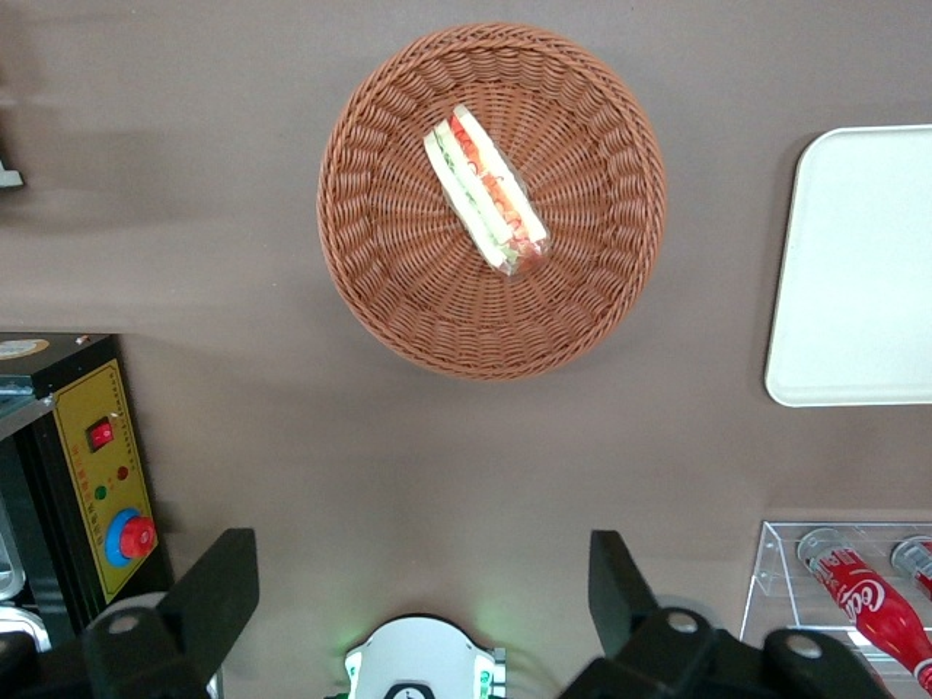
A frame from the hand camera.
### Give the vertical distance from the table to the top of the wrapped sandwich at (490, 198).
Its top is 0.133 m up.

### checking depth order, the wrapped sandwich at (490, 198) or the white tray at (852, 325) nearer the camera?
It's the wrapped sandwich.

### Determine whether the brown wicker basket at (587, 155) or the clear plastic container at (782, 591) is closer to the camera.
The brown wicker basket is in front.

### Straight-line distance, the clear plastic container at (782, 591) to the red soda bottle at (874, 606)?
The distance is about 0.151 m.

